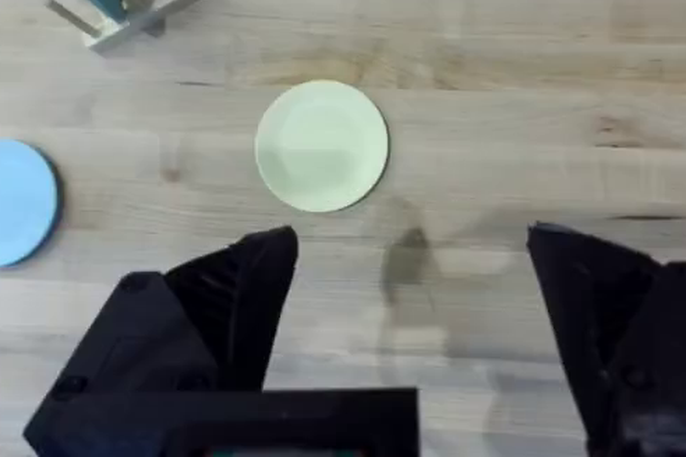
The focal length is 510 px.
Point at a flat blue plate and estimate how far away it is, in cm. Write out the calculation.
Pixel: (2, 199)
Edge pixels: (10, 140), (10, 266)
Span in pixels = 266 - 140 = 126 px
Real span ≈ 11.4 cm
Depth = focal length * real span / span in pixels = 510 * 11.4 / 126 = 46.1 cm
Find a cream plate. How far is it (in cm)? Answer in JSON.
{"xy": [321, 144], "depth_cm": 43.6}
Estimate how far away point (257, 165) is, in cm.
44.4
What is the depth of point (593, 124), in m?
0.427
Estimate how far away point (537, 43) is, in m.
0.438
